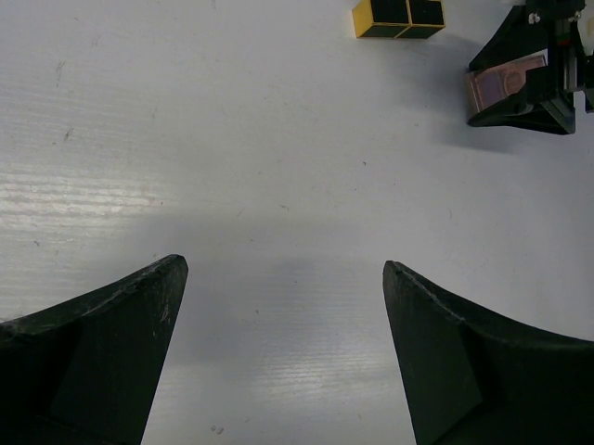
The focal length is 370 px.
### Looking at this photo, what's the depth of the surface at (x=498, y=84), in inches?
~12.8 inches.

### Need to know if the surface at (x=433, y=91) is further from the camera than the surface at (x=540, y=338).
Yes.

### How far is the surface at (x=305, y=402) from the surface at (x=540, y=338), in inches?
~9.2 inches.

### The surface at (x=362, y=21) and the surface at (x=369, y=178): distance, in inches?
~4.8 inches.

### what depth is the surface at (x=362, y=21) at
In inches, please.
~11.0 inches.

